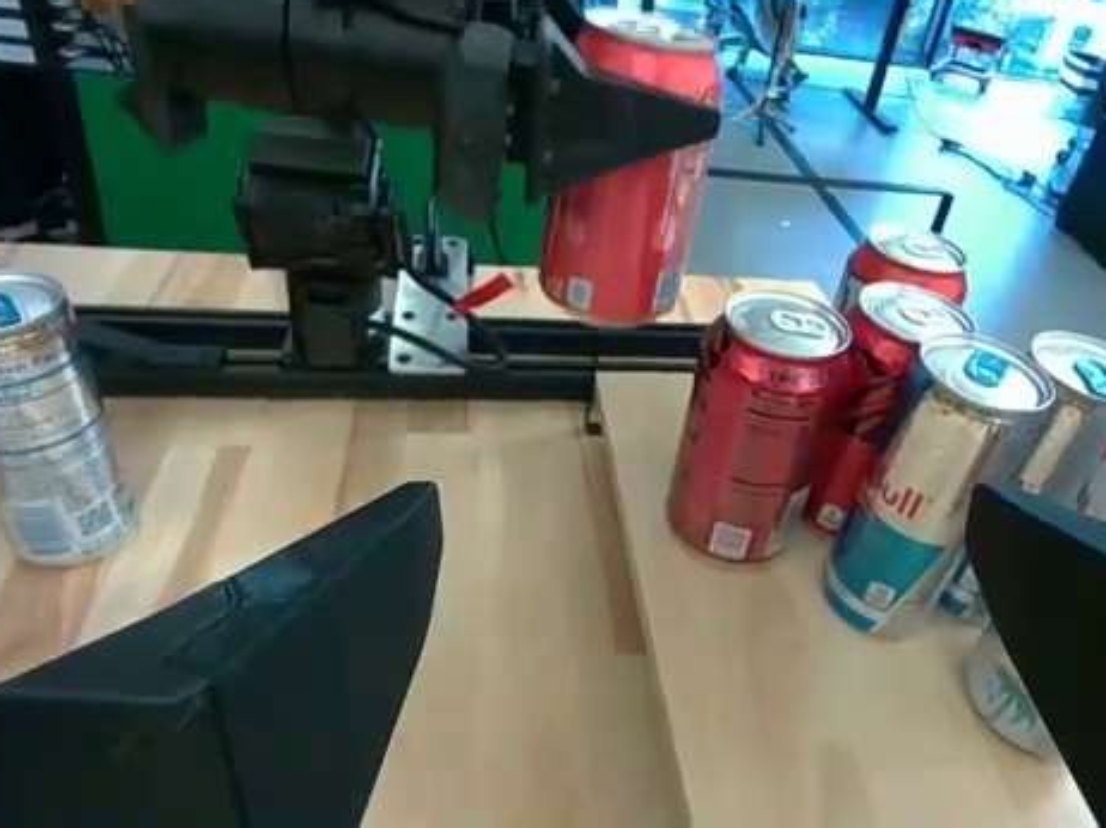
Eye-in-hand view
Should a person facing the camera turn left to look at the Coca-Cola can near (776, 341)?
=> Yes.
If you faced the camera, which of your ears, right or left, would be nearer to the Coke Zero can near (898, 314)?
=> Left.
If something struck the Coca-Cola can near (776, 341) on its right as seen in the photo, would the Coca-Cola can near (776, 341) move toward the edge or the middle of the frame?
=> The middle.
